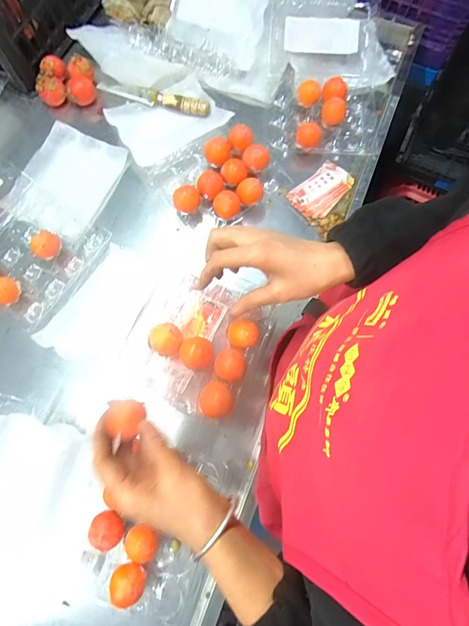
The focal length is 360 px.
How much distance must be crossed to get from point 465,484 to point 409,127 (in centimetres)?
102.6

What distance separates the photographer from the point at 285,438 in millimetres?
287

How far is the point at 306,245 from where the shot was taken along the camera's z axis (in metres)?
0.372

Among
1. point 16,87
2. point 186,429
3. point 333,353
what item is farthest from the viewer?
point 16,87

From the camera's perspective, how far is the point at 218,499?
1.120ft

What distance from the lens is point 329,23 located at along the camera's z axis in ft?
2.219

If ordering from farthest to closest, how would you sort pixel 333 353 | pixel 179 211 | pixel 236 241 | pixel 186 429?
pixel 179 211, pixel 186 429, pixel 236 241, pixel 333 353

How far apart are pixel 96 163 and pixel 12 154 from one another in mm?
215

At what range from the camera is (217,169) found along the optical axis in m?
0.627

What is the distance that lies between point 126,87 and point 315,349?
63.0 centimetres

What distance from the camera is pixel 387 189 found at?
933 mm

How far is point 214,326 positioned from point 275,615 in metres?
0.320

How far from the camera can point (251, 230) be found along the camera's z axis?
387mm

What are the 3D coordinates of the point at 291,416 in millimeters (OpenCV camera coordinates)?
(46, 84, 294)

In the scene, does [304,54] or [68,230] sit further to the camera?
[304,54]

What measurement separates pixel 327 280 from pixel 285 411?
0.451 ft

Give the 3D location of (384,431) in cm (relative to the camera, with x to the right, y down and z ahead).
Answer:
(7.6, 6.1, 18.6)

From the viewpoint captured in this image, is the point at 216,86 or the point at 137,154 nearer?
the point at 137,154

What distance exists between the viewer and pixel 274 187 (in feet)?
2.107

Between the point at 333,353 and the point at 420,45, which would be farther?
the point at 420,45

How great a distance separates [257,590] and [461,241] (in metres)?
0.308

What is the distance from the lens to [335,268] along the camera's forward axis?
36.1 centimetres

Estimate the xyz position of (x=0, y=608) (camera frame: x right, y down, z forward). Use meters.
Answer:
(-0.293, 0.369, 0.456)
